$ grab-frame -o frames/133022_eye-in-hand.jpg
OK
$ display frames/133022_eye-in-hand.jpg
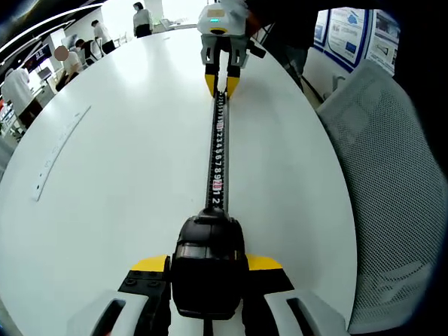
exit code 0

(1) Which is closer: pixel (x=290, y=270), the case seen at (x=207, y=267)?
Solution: the case seen at (x=207, y=267)
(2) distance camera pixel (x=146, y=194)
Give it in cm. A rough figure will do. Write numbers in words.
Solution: eighteen centimetres
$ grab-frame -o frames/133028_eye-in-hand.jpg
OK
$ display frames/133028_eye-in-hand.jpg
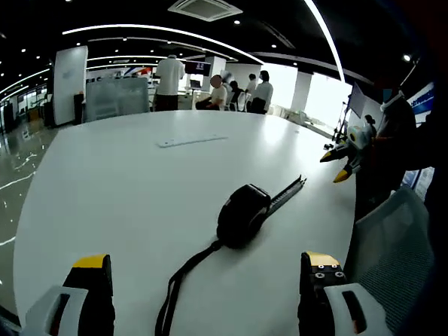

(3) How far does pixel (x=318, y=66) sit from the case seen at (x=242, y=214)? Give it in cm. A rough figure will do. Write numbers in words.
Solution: six hundred one centimetres
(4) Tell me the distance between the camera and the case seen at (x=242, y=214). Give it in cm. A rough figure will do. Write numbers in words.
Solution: twenty-one centimetres
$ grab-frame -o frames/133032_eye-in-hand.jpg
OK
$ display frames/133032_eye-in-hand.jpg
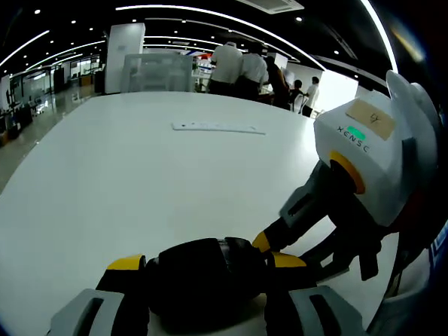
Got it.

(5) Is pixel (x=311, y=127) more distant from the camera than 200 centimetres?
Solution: no
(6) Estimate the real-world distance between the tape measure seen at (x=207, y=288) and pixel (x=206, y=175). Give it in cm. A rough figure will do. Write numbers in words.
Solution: twenty-one centimetres
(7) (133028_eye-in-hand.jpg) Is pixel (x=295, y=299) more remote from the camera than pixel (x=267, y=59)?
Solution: no
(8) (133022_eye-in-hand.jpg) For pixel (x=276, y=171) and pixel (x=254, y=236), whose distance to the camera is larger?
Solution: pixel (x=276, y=171)
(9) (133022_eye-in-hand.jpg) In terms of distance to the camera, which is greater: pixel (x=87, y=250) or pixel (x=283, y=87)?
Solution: pixel (x=283, y=87)
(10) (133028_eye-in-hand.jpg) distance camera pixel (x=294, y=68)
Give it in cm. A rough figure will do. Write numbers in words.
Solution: four hundred forty-eight centimetres
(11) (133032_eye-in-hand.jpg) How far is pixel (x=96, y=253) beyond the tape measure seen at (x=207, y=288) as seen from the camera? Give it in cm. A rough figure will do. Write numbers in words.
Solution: five centimetres
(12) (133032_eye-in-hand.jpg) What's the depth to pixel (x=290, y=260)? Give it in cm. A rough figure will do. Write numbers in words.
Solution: eight centimetres
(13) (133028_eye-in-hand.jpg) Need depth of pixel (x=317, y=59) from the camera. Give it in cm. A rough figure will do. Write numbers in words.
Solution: three hundred forty-one centimetres
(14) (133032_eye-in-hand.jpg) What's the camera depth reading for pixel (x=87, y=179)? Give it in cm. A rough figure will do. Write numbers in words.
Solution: nineteen centimetres
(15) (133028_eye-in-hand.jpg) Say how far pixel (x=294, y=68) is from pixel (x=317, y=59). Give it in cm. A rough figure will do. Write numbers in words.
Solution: one hundred fifteen centimetres
